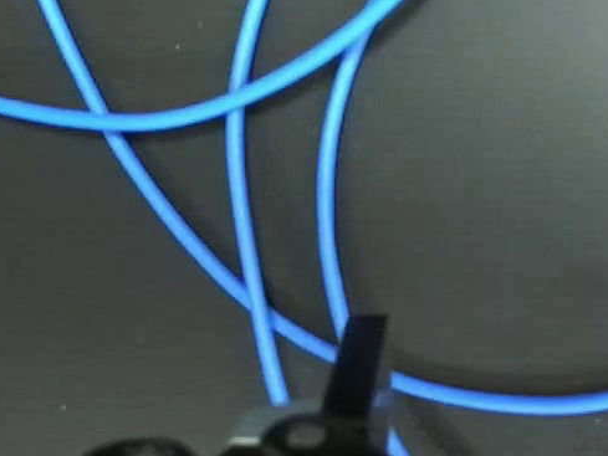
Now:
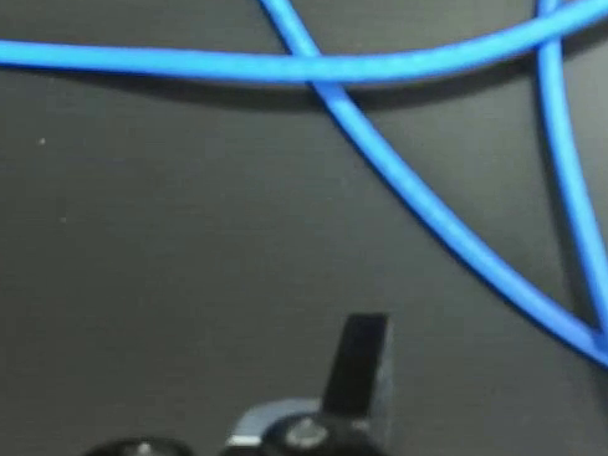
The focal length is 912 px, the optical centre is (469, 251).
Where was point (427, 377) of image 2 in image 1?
[171, 319]
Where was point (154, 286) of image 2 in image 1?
[12, 247]
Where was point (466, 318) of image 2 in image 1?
[193, 284]
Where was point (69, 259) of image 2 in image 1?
out of view
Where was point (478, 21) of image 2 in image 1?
[200, 83]
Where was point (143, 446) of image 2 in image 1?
on the gripper
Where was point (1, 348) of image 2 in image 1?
out of view
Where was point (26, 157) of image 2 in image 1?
out of view
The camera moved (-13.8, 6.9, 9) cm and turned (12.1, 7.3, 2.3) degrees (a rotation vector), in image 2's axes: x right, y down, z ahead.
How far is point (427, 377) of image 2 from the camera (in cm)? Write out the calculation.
In image 1: (171, 319)
Lens distortion: small
Corrected for the turn = (171, 319) rotated by (-12.1, -7.3, -2.3) degrees = (27, 544)
Disparity in x = 27 - 427 = -400 px
Pixels from centre = 27 - 469 = -442 px
Depth = (focal length × move right - pixels from centre × move ahead) / disparity = (912 × (-13.8) - (-442) × 9) / (-400) = (-12585.6 - (-3978)) / (-400) = -8607.6 / (-400) = 21.5 cm
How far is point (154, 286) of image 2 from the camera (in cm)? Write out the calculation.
In image 1: (12, 247)
Lens distortion: small
Corrected for the turn = (12, 247) rotated by (-12.1, -7.3, -2.3) degrees = (-154, 473)
Disparity in x = -154 - 154 = -308 px
Pixels from centre = -154 - 469 = -623 px
Depth = (focal length × move right - pixels from centre × move ahead) / disparity = (912 × (-13.8) - (-623) × 9) / (-308) = (-12585.6 - (-5607)) / (-308) = -6978.6 / (-308) = 22.7 cm
